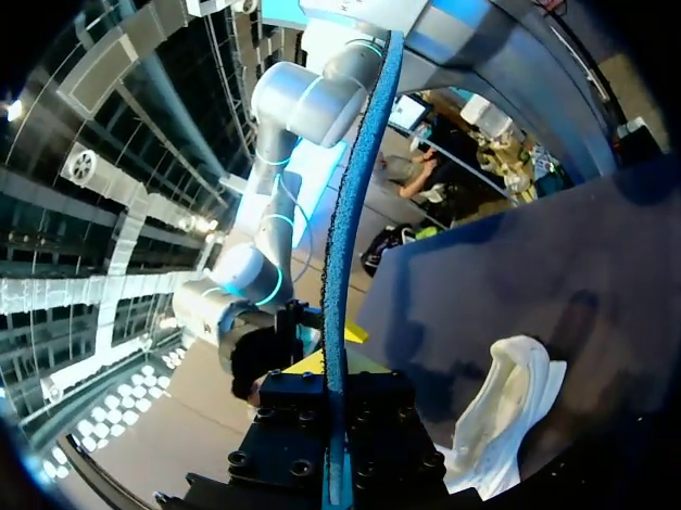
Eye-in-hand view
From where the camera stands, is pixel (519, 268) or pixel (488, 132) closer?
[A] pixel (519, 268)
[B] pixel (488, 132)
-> [A]
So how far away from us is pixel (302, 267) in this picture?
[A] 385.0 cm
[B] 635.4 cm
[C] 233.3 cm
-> [C]
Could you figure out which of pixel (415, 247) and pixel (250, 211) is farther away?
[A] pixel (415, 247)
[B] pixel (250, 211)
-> [B]
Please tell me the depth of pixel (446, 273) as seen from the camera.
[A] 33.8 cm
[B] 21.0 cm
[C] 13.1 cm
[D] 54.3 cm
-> [D]
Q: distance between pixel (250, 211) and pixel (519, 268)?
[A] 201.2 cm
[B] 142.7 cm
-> [A]
